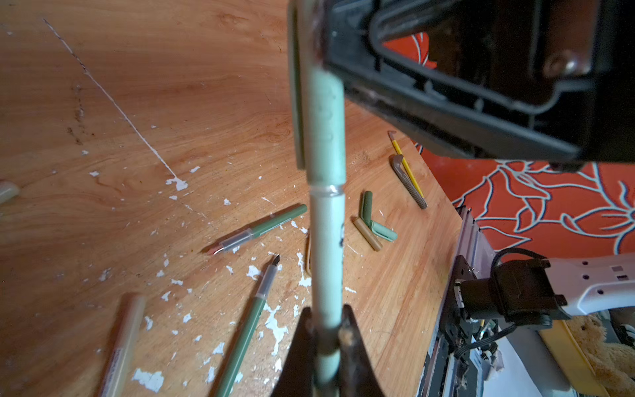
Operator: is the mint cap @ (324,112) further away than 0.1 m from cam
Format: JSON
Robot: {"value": false}
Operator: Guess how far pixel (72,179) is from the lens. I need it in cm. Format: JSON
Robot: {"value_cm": 17}
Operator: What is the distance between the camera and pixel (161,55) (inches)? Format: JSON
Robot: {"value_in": 10}
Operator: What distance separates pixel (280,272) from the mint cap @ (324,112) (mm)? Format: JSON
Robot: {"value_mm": 210}
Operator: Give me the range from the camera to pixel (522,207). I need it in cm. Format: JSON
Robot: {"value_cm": 59}
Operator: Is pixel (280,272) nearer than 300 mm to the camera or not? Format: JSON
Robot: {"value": true}
